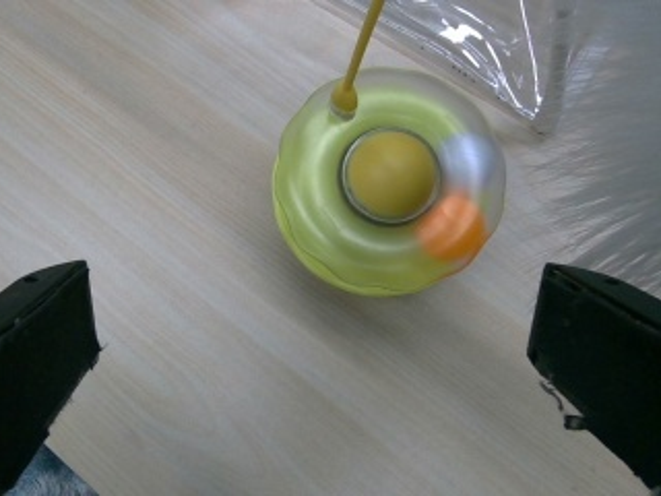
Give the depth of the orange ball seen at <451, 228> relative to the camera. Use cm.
approximately 15.7 cm
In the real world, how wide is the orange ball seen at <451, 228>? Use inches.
approximately 0.9 in
